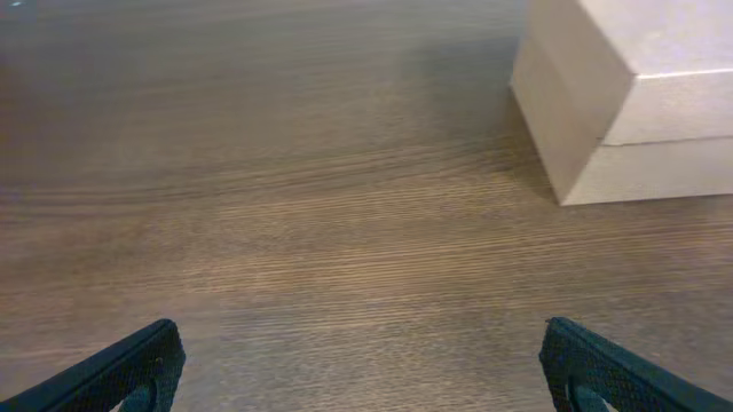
How far away does the spot at x=112, y=127 sit from the point where this was shot? Reply in plain English.
The depth of the spot at x=112, y=127 is 336 millimetres.
How far away does the spot at x=91, y=303 sit from the point where this was shot? Reply in plain English.
The depth of the spot at x=91, y=303 is 236 millimetres.
How far away does the spot at x=324, y=206 sit from the point where this was shot? Reply in plain English.
The depth of the spot at x=324, y=206 is 266 millimetres.
How far away does the spot at x=109, y=68 sit from the point where this was shot? Reply in plain English.
The depth of the spot at x=109, y=68 is 394 millimetres.
How far away does the spot at x=223, y=76 sit from the point where this was shot? Reply in plain English.
The depth of the spot at x=223, y=76 is 369 millimetres.
How far away does the spot at x=58, y=85 sit from the point where this was shot? Reply in plain English.
The depth of the spot at x=58, y=85 is 382 millimetres.
